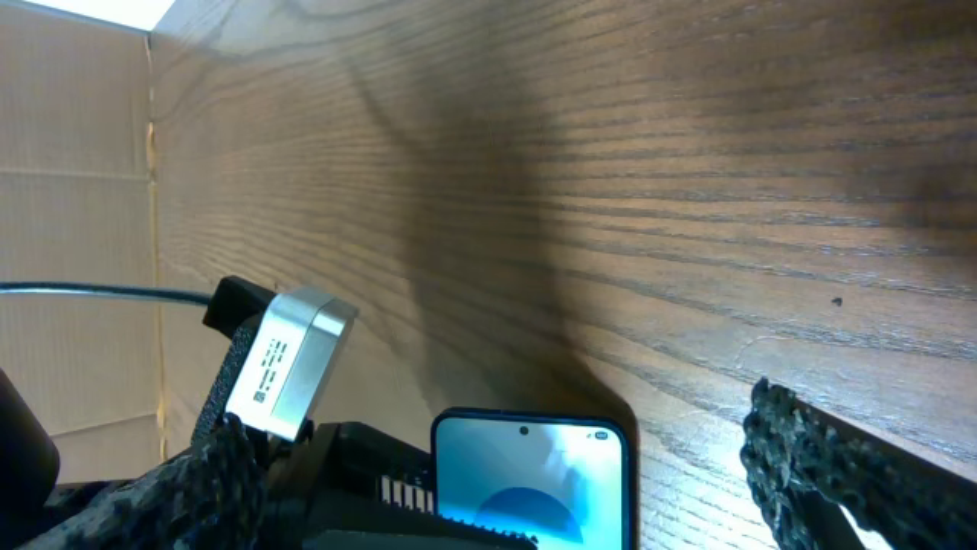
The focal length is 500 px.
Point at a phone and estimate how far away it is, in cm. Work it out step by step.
Position in the image: (530, 468)
Opposite edges: (435, 474), (629, 487)
Size in pixels = √((629 - 435)² + (487 - 474)²) = 194 px
Real size ≈ 7.2 cm
Depth = focal length × real size / size in pixels = 500 × 7.2 / 194 = 18.6 cm
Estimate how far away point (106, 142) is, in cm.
72.6
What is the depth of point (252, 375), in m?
0.149
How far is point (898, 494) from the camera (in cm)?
6.5
